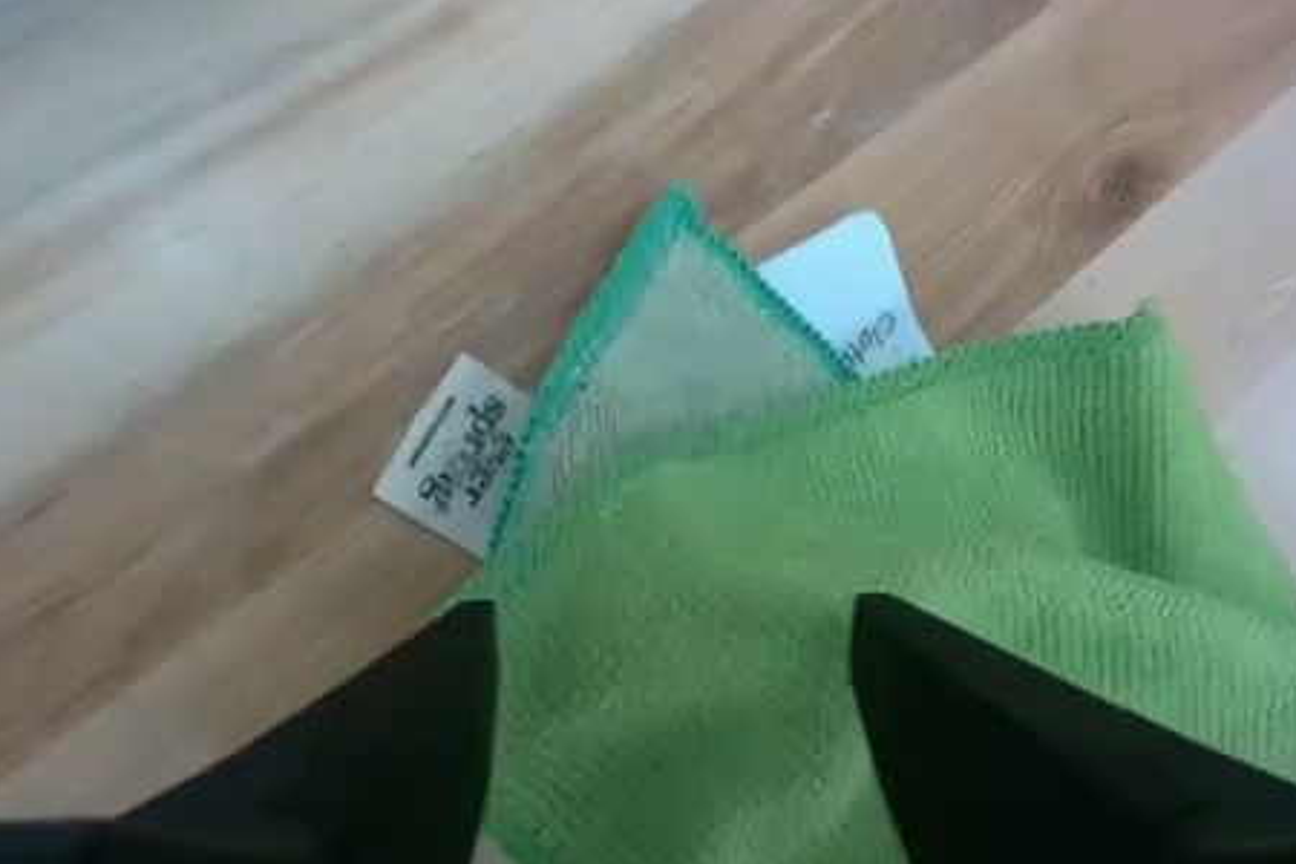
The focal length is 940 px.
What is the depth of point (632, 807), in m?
0.119
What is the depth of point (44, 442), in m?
0.117
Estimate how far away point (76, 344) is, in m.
0.118
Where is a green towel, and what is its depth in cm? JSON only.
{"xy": [995, 482], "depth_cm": 15.2}
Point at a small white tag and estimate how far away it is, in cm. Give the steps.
Position in the image: (444, 479)
Endpoints: (427, 524), (506, 383)
Span in the image = sqrt((506 - 427)^2 + (524 - 383)^2) = 162 px
Real span: about 2.3 cm
Depth = focal length * real span / span in the image = 940 * 2.3 / 162 = 13.3 cm
